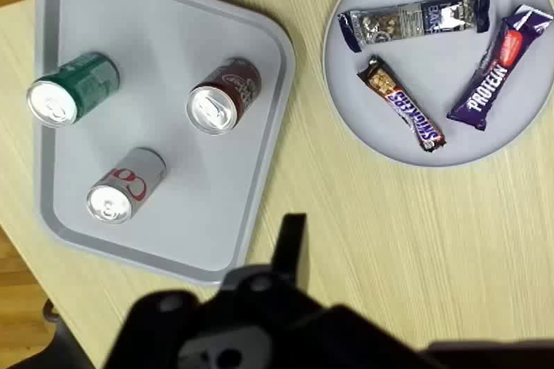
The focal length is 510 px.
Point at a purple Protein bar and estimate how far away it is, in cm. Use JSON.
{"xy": [492, 73], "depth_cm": 56.2}
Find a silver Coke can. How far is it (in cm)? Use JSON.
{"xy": [136, 179], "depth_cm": 60.5}
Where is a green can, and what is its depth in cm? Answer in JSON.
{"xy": [90, 81], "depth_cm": 57.1}
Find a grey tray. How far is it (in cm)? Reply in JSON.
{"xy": [198, 208], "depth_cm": 71.4}
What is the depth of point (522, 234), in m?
0.69
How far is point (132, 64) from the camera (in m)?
0.62
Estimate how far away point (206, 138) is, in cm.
66.2
